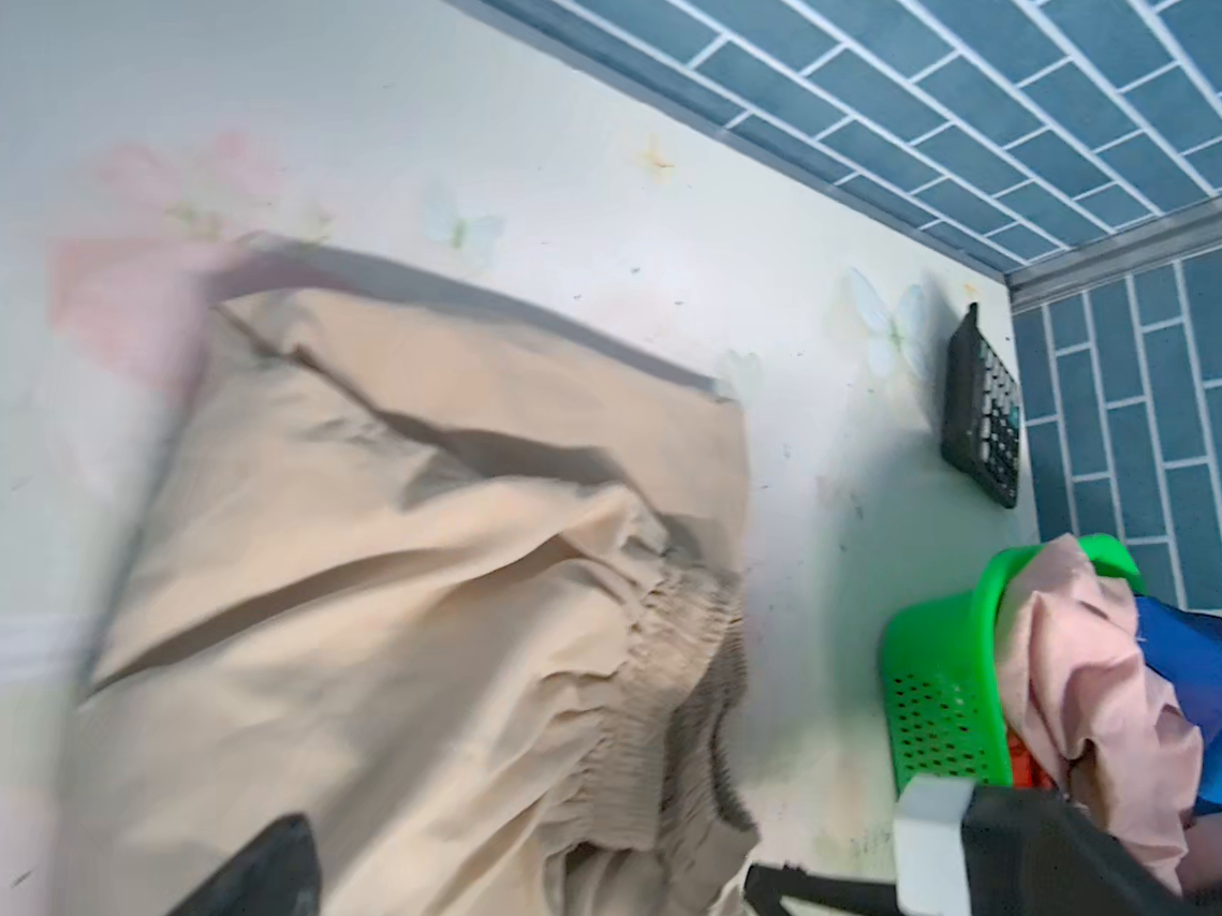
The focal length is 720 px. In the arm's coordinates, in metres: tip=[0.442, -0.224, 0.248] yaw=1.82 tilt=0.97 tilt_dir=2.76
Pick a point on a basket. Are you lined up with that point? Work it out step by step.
Basket: pixel (943, 710)
Going straight down, the gripper lands at: (256, 708)
Offset right in the picture ≈ 0.377 m
Offset up in the picture ≈ -0.026 m
Picture right, in the arm's axes = (cos(yaw), sin(yaw)) = (cos(1.82), sin(1.82)) = (-0.247, 0.969)
Picture up, in the arm's axes = (-sin(yaw), cos(yaw)) = (-0.969, -0.247)
Move = offset right × picture right + offset up × picture up = 0.377 × (-0.247, 0.969) + (-0.026) × (-0.969, -0.247) = (-0.068, 0.372) m
Target = tip + move = (0.442, -0.224) + (-0.068, 0.372) = (0.374, 0.148) m
Length of the move = √((-0.068)² + 0.372²) = 0.378 m
Lined up (within 0.02 m)? 0.378 ≥ 0.02, so no
